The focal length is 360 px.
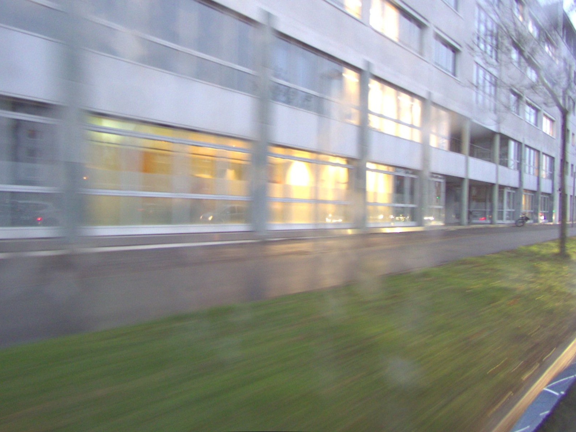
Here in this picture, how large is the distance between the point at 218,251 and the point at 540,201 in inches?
1370

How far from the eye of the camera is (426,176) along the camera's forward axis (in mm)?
19194

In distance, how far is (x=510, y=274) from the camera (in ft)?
23.6

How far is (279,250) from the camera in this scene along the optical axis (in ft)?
30.0

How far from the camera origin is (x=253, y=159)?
11.2 m

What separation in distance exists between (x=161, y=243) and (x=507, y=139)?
2978 cm

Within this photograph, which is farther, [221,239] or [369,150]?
[369,150]

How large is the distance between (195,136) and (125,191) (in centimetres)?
404

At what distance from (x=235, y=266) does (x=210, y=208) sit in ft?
13.0

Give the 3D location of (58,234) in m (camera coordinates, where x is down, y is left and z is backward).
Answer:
(0.38, 4.96, -7.47)

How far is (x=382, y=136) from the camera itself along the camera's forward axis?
15.9m

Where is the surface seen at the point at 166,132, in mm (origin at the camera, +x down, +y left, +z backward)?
(-2620, 3971, -11446)

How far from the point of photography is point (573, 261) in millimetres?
9673

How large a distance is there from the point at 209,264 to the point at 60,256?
10.7 ft

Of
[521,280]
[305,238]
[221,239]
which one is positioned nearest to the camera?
[521,280]

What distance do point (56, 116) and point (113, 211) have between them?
234cm

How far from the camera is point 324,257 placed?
320 inches

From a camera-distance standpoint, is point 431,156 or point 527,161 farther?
point 527,161

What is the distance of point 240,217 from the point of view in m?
11.0

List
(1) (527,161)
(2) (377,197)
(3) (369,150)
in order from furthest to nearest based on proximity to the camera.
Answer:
1. (1) (527,161)
2. (2) (377,197)
3. (3) (369,150)

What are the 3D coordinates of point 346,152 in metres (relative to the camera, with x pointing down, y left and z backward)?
(-2.40, -2.29, -14.17)

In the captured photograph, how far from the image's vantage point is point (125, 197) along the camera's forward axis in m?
8.64

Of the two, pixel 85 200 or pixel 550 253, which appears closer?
pixel 85 200
